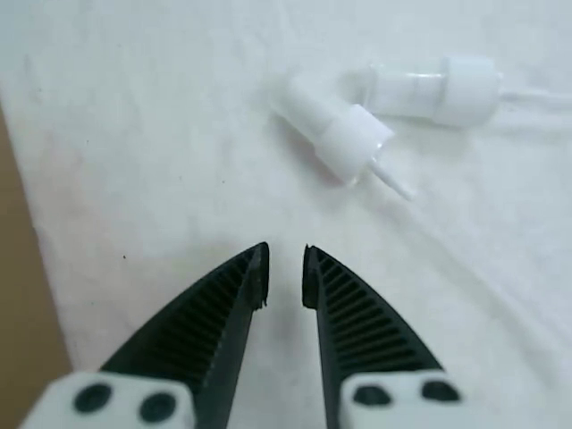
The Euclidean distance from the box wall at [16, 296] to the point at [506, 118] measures 18.1 cm.
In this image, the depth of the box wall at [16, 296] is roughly 13.3 cm.
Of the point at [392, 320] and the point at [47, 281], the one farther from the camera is the point at [47, 281].
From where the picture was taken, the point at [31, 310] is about 13.8 cm away.
